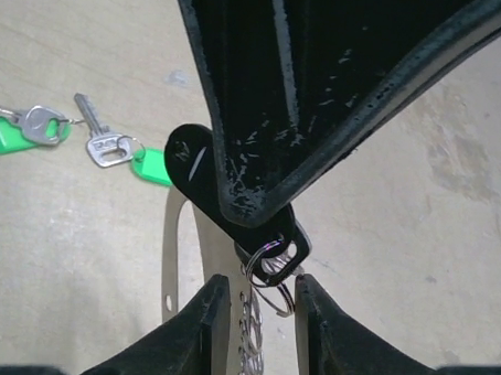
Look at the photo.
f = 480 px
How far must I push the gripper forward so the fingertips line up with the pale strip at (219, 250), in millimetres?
9 mm.
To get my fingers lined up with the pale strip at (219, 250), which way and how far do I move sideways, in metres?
Left by 0.014 m.
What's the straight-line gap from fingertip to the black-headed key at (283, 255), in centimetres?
1.8 cm.
